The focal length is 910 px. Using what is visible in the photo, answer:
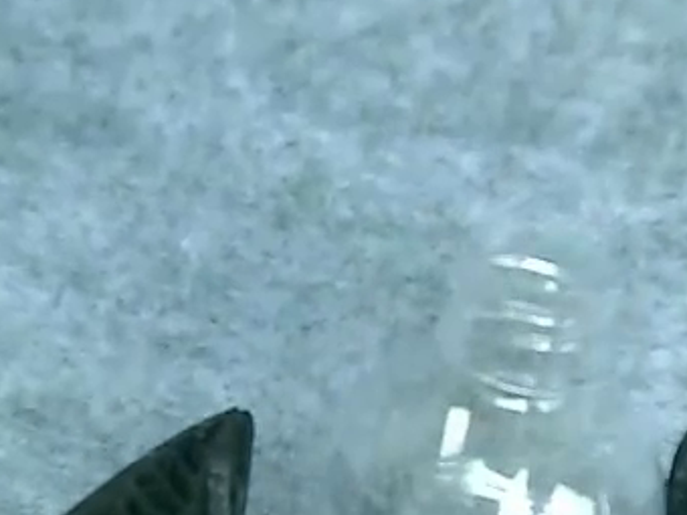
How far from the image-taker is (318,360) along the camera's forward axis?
129 millimetres

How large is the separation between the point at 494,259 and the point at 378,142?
22 mm

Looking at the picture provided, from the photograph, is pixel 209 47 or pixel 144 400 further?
pixel 144 400

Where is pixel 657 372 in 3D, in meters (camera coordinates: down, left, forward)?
(0.016, -0.044, 0.128)

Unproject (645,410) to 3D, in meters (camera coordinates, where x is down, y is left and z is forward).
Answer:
(0.022, -0.043, 0.131)

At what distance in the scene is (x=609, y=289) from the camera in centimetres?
12.4

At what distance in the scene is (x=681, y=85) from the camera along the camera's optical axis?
0.112 m

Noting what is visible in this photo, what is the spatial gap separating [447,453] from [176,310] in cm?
4.5

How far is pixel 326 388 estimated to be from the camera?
13.1 cm

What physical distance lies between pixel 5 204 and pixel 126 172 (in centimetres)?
1.7

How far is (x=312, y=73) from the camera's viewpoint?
0.371ft

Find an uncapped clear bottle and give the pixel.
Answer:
(492, 491)

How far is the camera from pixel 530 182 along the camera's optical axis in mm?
118

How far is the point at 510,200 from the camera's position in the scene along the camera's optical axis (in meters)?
0.119

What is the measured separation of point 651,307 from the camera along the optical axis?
0.408ft

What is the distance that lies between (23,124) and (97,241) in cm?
1.8

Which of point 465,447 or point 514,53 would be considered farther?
point 465,447
